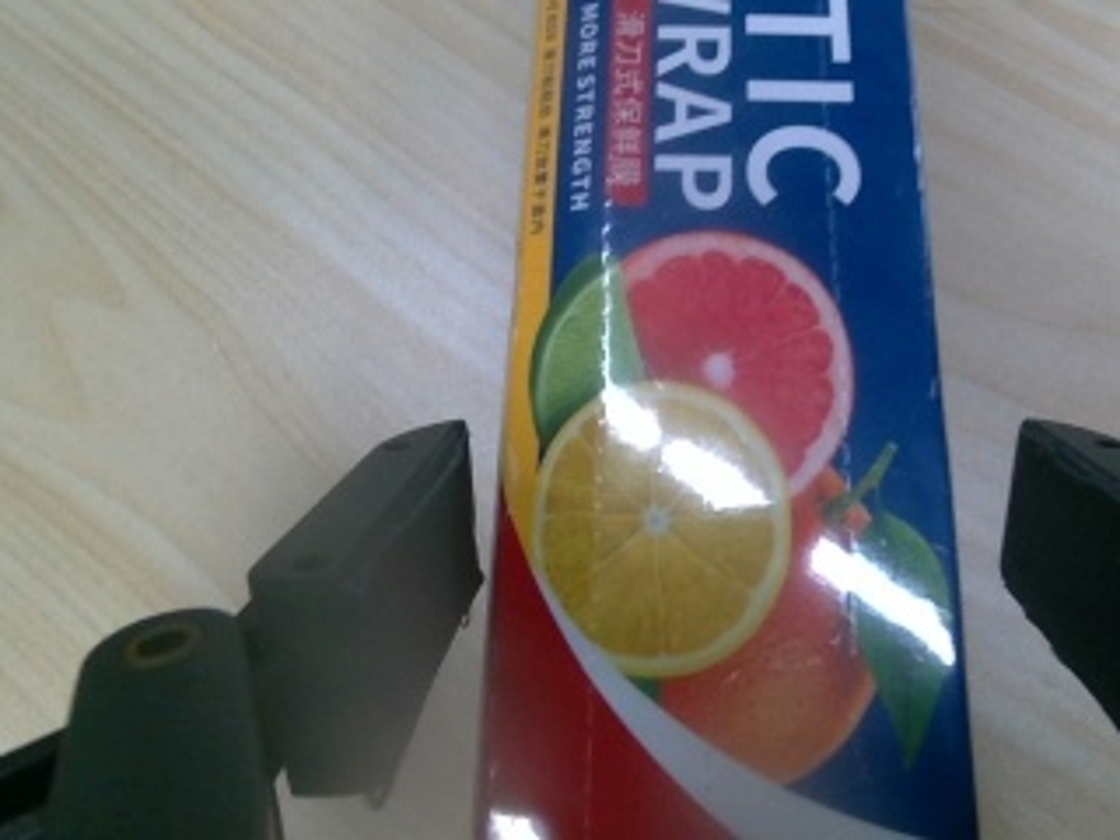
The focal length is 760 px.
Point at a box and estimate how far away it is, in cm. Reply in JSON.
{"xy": [726, 663], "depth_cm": 7.8}
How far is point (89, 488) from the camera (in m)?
0.14
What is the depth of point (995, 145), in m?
0.15
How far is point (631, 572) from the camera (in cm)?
8.1
